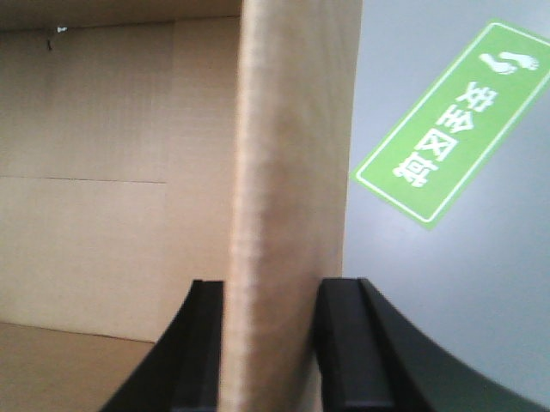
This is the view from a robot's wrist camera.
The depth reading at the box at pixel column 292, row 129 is eighty-two millimetres.
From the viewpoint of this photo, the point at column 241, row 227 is seventy-one millimetres away.
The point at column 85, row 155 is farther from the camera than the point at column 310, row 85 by two hundred sixty-three millimetres.
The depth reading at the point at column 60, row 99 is three hundred sixty-six millimetres.
